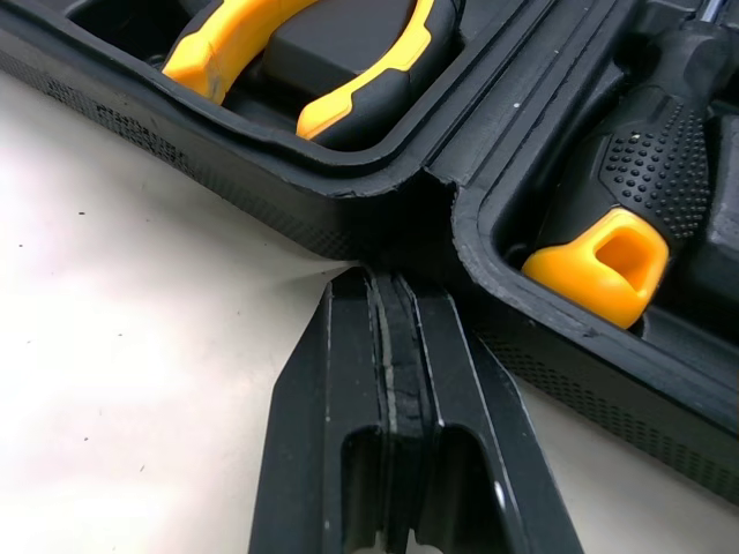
<question>Camera distance of the spot at column 210, row 485, in inches? Answer in JSON.</question>
<answer>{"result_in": 3.2}</answer>
<question>At what distance from the camera does the spot at column 684, row 365 appear, in inches? Answer in JSON.</question>
<answer>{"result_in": 2.4}</answer>
<question>From this vantage point, how far off is the spot at column 202, row 428, in inches? Answer in JSON.</question>
<answer>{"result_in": 3.3}</answer>
<question>What's the length of the vector from the spot at column 684, row 365 to the spot at column 603, row 413, in inches? Answer in JSON.</question>
<answer>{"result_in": 0.8}</answer>
<question>Tell me if the spot at column 603, row 413 is farther away than the spot at column 89, row 133. Answer in JSON.</question>
<answer>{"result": false}</answer>
<question>Range to the spot at column 561, row 66, in inches? Answer in JSON.</question>
<answer>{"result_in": 3.6}</answer>
<question>What's the z-distance of the spot at column 672, row 327 from the camera, in inches? Answer in JSON.</question>
<answer>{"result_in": 3.6}</answer>
